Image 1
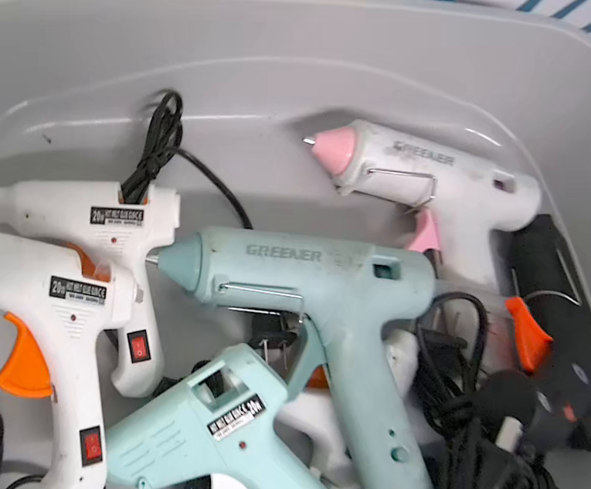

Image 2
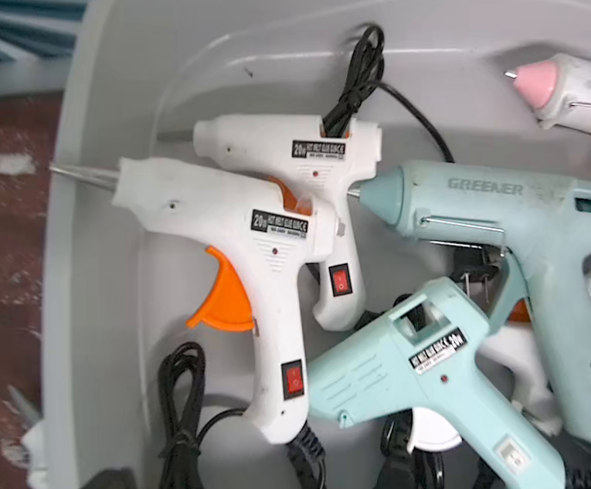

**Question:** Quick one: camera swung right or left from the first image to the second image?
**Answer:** Left

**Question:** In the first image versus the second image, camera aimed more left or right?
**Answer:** Right

